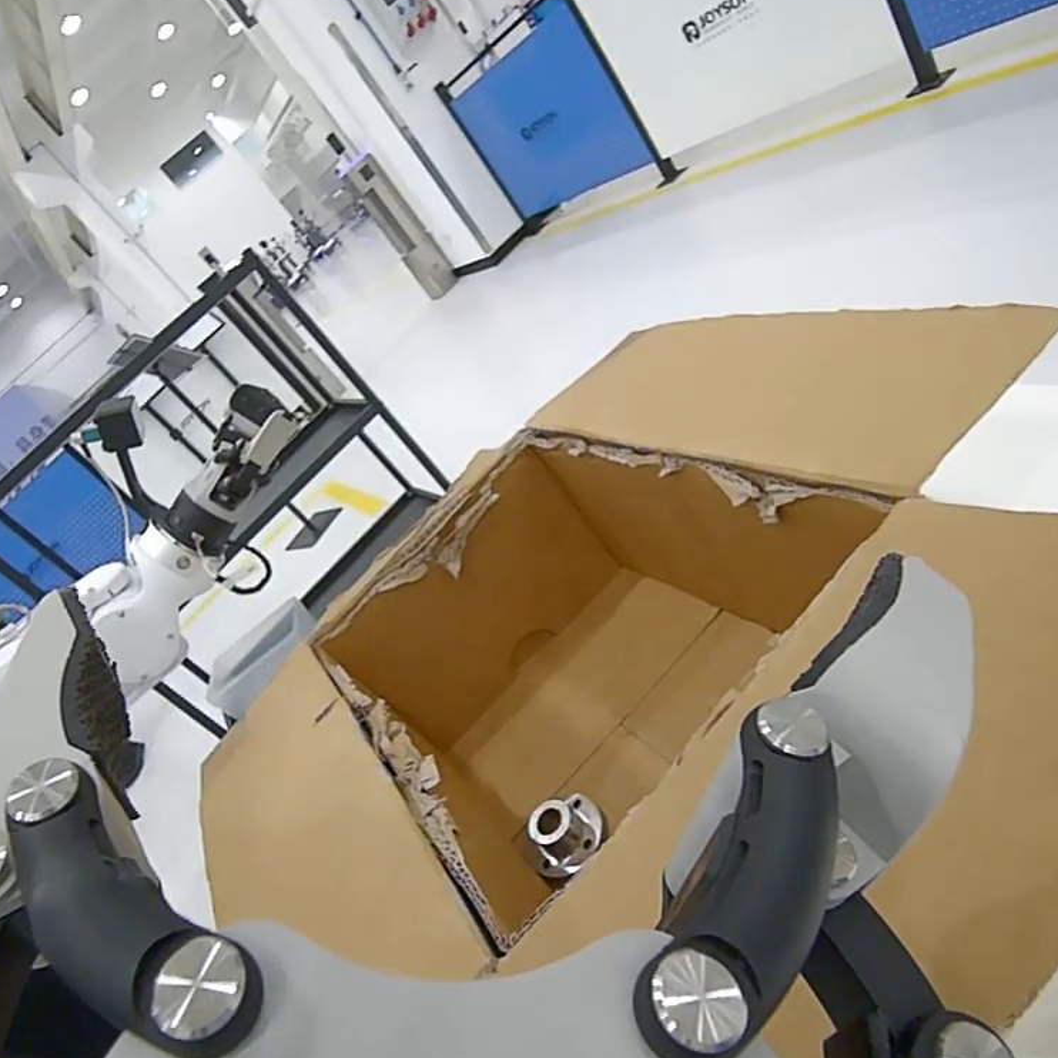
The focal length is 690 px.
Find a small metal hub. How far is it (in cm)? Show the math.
Position in the image: (565, 830)
Endpoints: (533, 863), (592, 803)
Apparent span = sqrt((592 - 533)^2 + (863 - 803)^2) = 84 px
Real span: about 5.2 cm
Depth = focal length * real span / apparent span = 690 * 5.2 / 84 = 42.7 cm
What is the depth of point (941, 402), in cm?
27.2
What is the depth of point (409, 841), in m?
0.30
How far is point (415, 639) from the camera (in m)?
0.53
